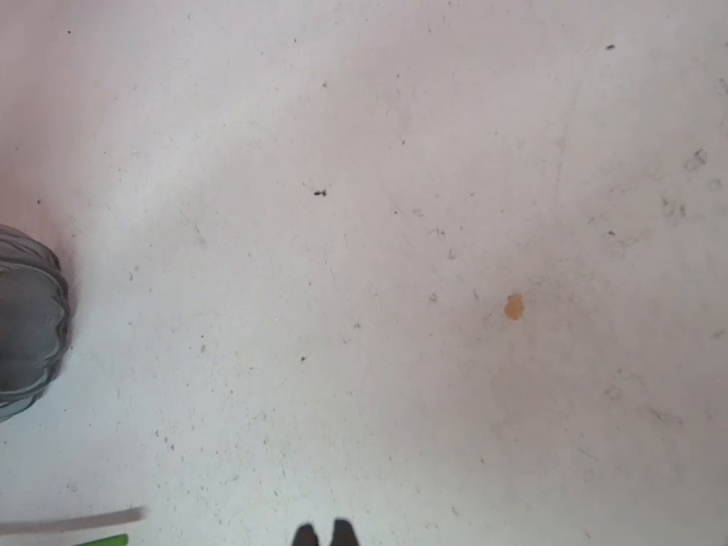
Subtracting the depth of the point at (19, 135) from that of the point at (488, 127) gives -13.4 centimeters.
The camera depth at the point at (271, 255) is 20.3 centimeters.
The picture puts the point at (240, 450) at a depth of 19.1 centimeters.
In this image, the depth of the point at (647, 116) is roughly 15.6 centimeters.
